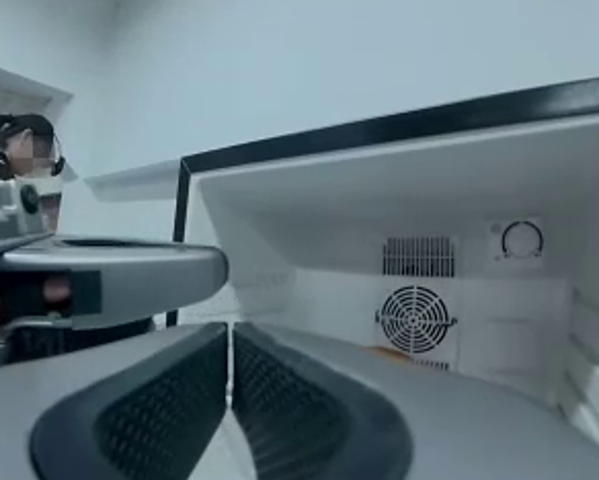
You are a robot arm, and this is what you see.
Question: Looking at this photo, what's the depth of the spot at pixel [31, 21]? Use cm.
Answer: Estimated at 130.9 cm.

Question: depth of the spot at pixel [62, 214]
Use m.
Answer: About 2.117 m.

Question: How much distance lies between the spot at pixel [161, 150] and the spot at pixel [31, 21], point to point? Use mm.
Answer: Roughly 1593 mm.

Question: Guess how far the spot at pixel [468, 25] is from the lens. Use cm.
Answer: Estimated at 69.3 cm.

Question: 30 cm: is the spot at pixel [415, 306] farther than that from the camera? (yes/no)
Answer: Yes.

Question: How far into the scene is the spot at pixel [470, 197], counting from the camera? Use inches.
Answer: About 12.3 in from the camera.

